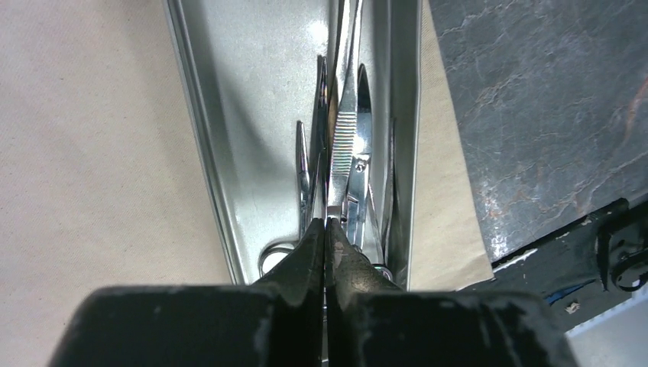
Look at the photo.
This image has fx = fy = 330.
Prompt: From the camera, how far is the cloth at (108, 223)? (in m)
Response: around 0.152 m

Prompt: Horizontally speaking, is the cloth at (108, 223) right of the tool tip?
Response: no

